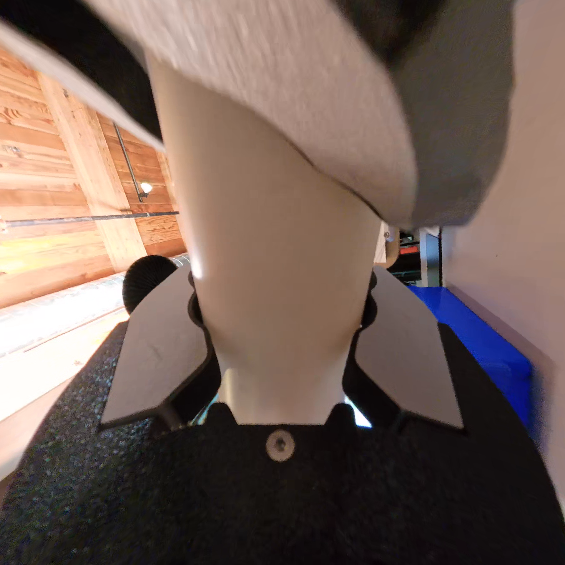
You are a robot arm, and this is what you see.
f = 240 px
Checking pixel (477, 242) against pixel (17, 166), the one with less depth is pixel (477, 242).
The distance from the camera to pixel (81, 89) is 0.2 ft.
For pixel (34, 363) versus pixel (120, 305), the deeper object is pixel (120, 305).
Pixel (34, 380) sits 5.0 ft from the camera.
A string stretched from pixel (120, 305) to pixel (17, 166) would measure 4.8 ft.
